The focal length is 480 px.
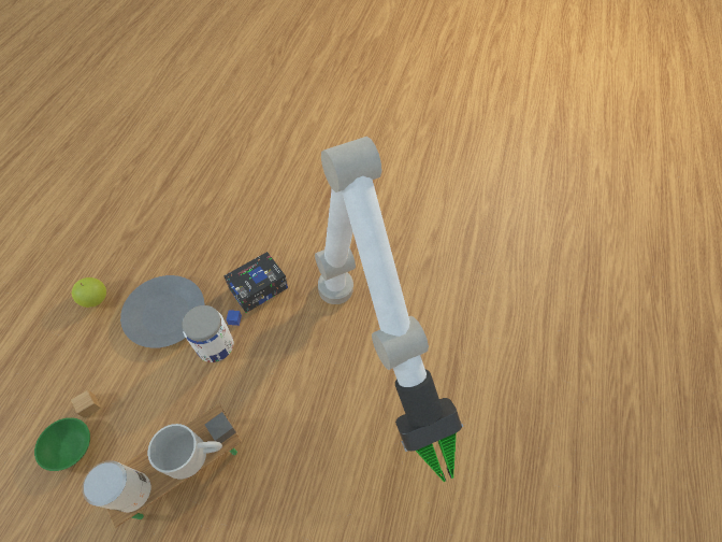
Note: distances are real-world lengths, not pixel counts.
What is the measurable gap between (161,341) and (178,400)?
0.14 meters

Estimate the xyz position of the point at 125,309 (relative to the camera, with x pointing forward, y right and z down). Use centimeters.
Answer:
(110.4, -53.7, 8.6)

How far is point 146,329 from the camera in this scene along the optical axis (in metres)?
1.10

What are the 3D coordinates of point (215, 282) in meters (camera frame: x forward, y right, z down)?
(1.172, -0.353, 0.027)

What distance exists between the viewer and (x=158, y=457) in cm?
86.9

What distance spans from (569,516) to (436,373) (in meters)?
0.37

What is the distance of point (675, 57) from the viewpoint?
1.71 metres

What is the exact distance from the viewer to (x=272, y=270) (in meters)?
1.12

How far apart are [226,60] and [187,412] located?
1.16 meters

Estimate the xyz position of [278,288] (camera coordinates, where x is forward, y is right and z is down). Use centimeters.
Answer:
(114.3, -19.5, 4.2)

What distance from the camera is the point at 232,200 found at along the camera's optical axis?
1.30 meters

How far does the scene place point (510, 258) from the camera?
4.057 ft

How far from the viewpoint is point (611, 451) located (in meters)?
0.99

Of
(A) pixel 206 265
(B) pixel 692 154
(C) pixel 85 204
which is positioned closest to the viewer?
(A) pixel 206 265

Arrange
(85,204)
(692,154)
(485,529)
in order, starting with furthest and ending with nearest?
1. (692,154)
2. (85,204)
3. (485,529)

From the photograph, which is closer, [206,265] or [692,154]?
[206,265]

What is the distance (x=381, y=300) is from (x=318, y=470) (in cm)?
43.2

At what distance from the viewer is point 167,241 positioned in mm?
1228

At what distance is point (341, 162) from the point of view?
679 mm

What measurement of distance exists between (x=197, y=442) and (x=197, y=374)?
0.747ft

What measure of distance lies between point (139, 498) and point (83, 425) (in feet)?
0.80

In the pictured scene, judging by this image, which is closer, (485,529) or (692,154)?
(485,529)

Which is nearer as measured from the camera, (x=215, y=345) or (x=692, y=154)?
(x=215, y=345)
